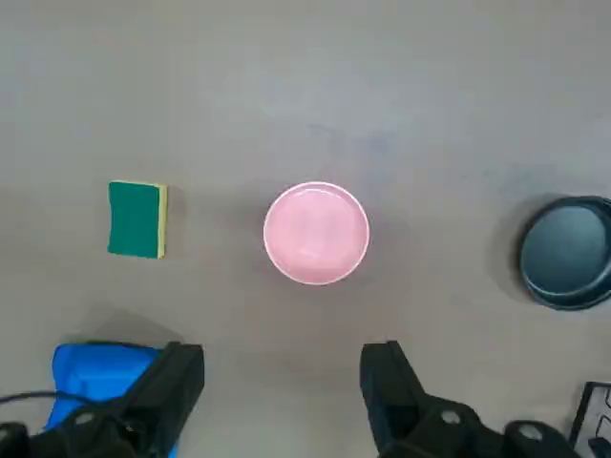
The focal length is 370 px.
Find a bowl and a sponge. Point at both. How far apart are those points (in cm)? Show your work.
Bowl: pixel (317, 233), depth: about 51.1 cm
Sponge: pixel (136, 220), depth: about 50.0 cm
Offset across the image: about 24.6 cm
Depth offset = 51.1 - 50.0 = 1.1 cm
Total distance = sqrt(offset across the image^2 + depth offset^2) = sqrt(24.6^2 + 1.1^2) = 24.6 cm
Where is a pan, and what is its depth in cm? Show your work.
Position in the image: (568, 253)
Edge pixels: (564, 197), (564, 310)
Apparent span = 310 - 197 = 113 px
Actual span: about 16.2 cm
Depth = focal length * actual span / apparent span = 370 * 16.2 / 113 = 53.0 cm
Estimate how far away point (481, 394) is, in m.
0.580
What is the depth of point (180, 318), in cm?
55.6
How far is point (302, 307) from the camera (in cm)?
55.1
